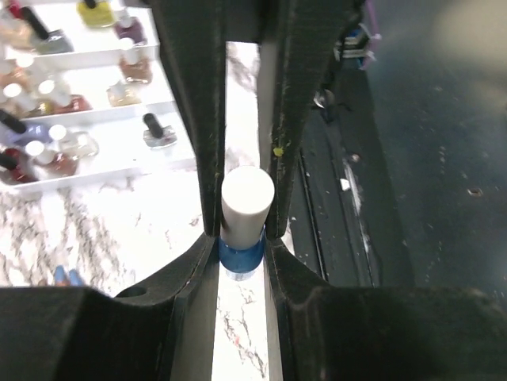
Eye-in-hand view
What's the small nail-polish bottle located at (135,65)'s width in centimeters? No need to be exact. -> Somewhere near 3 cm.
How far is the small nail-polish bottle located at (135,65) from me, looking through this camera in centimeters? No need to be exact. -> 39 cm from the camera.
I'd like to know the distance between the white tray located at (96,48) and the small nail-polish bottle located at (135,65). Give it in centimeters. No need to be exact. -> They're about 8 cm apart.
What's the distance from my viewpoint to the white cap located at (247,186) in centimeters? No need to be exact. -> Its depth is about 9 cm.
